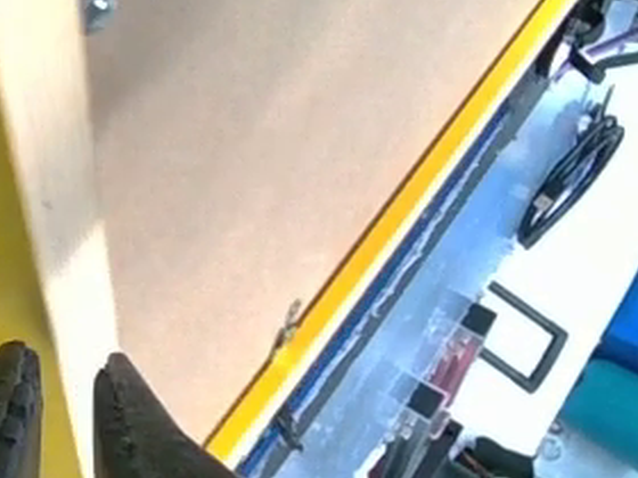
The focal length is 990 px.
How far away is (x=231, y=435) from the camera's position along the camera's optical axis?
0.987 feet

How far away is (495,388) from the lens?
2591 mm

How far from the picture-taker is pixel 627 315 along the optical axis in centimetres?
287.5

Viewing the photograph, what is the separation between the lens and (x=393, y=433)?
0.985 meters

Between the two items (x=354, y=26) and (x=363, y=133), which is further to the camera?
(x=363, y=133)

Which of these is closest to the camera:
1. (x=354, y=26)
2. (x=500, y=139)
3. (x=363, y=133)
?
(x=354, y=26)

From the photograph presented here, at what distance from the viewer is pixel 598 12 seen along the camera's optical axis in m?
0.608

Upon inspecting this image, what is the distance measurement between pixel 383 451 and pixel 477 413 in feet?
5.127

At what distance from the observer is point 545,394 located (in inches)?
102.99

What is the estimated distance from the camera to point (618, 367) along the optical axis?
287.7 cm

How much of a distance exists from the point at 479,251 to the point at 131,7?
0.705 m

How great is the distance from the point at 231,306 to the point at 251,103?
7.0cm

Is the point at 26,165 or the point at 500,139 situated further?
the point at 500,139

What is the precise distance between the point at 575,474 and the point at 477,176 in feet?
7.705

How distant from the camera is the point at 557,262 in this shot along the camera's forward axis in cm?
289.1

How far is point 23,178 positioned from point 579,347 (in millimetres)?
2776

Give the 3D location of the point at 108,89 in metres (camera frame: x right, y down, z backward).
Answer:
(-0.033, -0.023, -0.151)

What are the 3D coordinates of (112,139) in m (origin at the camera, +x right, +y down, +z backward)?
(-0.034, -0.016, -0.160)

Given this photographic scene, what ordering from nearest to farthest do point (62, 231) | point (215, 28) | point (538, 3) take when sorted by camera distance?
1. point (62, 231)
2. point (215, 28)
3. point (538, 3)

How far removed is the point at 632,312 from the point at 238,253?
9.091 ft

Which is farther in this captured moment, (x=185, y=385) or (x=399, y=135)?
(x=399, y=135)

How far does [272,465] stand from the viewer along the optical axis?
18.58 inches

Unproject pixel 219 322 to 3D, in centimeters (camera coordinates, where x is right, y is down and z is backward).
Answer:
(-2.6, 2.1, -25.6)
